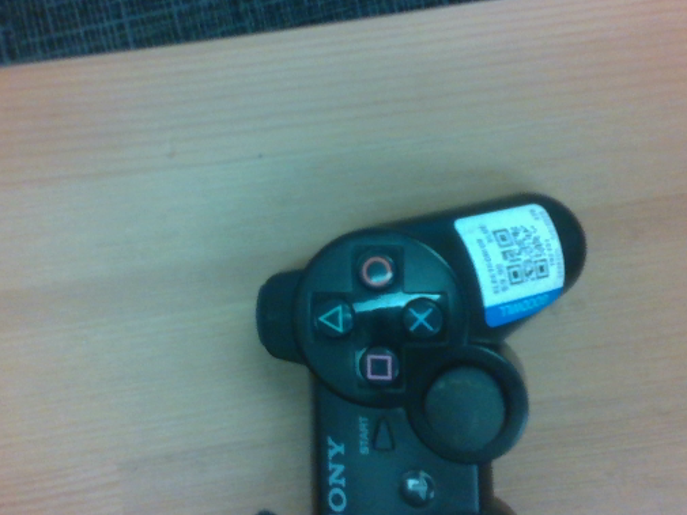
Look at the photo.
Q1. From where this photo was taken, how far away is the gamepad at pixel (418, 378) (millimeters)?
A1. 211 millimeters

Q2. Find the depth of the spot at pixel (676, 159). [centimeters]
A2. 25.7 centimeters

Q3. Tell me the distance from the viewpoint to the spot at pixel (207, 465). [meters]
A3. 0.254 meters

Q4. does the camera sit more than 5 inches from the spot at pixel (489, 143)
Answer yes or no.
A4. yes

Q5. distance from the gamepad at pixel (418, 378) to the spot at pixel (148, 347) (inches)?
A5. 3.5 inches

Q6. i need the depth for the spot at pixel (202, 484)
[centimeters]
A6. 25.4 centimeters

